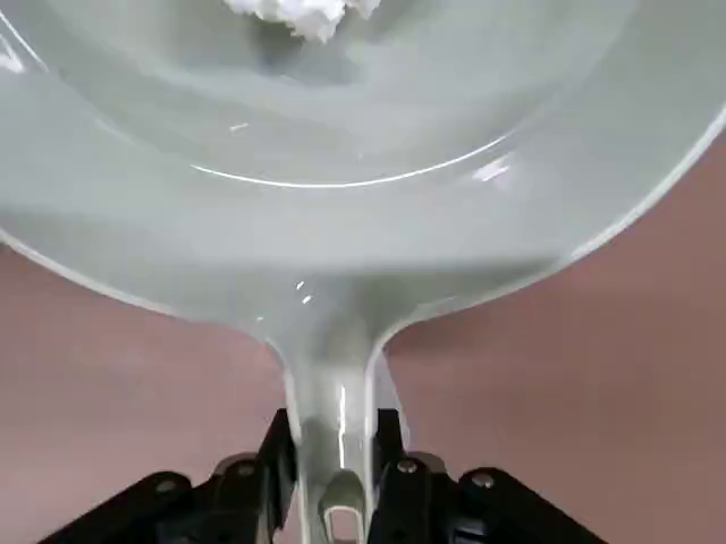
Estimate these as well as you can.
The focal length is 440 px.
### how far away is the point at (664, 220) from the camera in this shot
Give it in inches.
About 7.8 in.

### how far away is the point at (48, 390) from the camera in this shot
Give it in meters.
I'd estimate 0.237 m.

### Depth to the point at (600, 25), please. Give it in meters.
0.142 m, roughly.

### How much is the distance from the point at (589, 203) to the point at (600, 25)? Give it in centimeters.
6.2 cm

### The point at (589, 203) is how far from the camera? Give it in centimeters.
Approximately 13.2 cm.

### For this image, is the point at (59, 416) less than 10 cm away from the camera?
no

